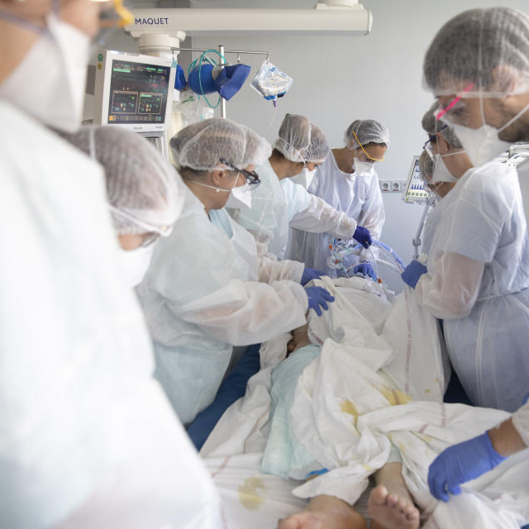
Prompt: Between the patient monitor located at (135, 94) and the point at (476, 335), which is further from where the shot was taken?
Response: patient monitor located at (135, 94)

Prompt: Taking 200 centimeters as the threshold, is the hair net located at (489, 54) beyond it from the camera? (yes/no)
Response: No

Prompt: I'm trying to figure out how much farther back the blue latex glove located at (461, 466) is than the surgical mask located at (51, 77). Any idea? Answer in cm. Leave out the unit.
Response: 39

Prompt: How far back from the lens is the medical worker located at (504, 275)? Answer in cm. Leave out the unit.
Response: 162

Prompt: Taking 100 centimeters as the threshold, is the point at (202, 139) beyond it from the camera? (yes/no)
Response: Yes

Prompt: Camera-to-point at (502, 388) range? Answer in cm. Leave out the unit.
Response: 165

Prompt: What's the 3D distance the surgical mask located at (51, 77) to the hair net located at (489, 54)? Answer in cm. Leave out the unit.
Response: 77

